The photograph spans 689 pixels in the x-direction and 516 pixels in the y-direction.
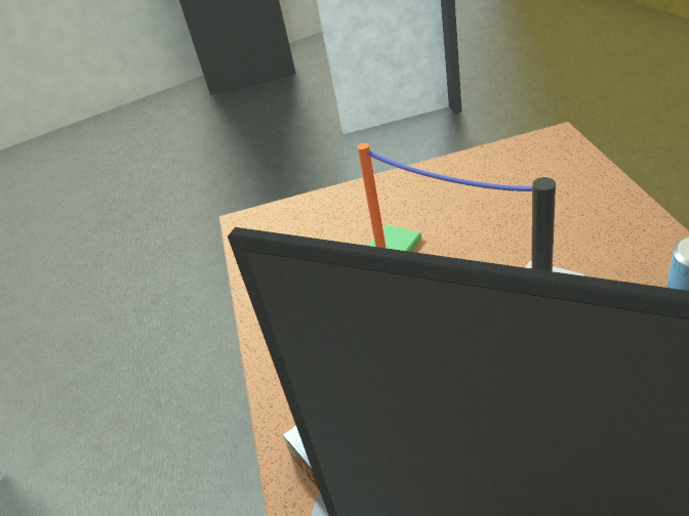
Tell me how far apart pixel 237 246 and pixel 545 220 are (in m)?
0.491

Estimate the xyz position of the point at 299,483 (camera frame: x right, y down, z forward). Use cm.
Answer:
(-4.7, 24.2, 71.9)

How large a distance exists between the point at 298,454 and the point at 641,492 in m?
0.412

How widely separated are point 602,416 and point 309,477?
1.493 feet

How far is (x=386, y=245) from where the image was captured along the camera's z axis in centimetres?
97.7

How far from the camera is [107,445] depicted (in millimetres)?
1745

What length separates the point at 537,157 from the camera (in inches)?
43.83

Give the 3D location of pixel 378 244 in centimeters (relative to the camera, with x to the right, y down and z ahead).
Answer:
(4.9, -2.0, 94.5)

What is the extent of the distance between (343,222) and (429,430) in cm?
69.0

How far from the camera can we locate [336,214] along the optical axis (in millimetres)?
1084

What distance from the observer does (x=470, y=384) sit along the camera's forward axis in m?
0.351

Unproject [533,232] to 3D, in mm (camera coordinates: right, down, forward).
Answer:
(222, -30, 773)

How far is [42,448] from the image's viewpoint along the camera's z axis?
177.5 cm

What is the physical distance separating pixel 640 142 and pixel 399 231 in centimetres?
173.9

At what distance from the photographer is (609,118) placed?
8.305 ft

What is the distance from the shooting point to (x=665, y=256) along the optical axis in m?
0.882

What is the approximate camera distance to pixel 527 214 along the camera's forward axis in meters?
1.001

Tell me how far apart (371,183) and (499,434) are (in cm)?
55.0
